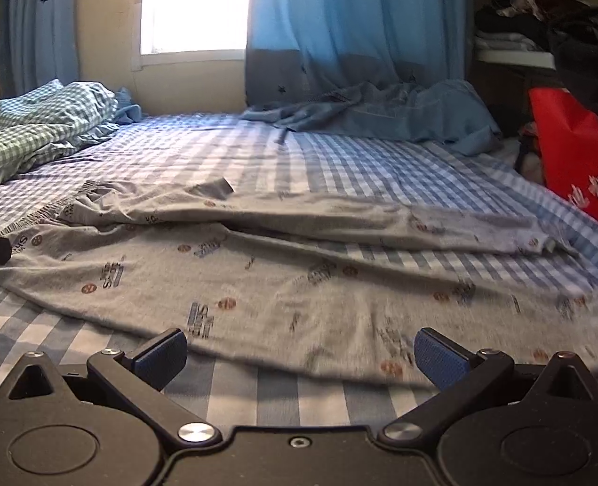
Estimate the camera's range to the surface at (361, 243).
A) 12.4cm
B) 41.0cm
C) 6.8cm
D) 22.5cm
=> B)
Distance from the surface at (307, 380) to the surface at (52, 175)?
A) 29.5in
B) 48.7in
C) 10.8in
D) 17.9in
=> A)
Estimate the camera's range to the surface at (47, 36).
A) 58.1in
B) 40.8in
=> B)
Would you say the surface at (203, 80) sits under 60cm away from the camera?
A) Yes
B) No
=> B)
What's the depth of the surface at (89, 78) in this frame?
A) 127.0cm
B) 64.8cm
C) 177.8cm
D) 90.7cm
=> A)
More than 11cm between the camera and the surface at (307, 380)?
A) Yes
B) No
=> A)
